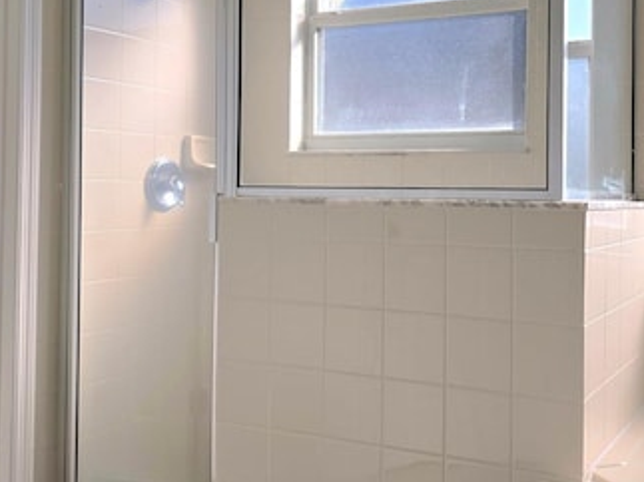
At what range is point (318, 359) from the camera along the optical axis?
6.15ft

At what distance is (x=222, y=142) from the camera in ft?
6.91

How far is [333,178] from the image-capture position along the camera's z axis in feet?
6.32

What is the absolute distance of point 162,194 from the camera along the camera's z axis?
230 centimetres

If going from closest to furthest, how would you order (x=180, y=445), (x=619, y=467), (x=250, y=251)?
(x=619, y=467) < (x=250, y=251) < (x=180, y=445)

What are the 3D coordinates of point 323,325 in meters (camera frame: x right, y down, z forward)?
(0.01, 0.19, 1.86)

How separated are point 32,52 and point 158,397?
1.01m

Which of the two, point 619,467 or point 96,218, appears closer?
point 619,467

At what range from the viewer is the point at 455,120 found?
188 centimetres

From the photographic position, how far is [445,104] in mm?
1902

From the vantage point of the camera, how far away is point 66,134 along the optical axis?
2.37m

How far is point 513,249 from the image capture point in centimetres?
163

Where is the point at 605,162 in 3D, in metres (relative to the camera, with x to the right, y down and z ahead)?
(0.69, -0.19, 1.93)

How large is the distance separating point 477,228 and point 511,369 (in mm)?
293

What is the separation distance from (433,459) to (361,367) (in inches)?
9.6

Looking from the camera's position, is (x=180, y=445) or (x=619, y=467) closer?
(x=619, y=467)

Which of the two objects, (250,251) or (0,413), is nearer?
(250,251)

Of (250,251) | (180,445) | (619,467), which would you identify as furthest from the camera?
(180,445)

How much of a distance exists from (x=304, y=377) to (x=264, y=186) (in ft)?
1.54

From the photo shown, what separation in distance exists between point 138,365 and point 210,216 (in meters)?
0.50

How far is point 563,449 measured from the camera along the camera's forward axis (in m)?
1.60

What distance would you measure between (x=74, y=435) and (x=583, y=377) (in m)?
1.49

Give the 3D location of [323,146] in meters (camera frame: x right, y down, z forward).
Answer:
(0.01, -0.23, 1.98)
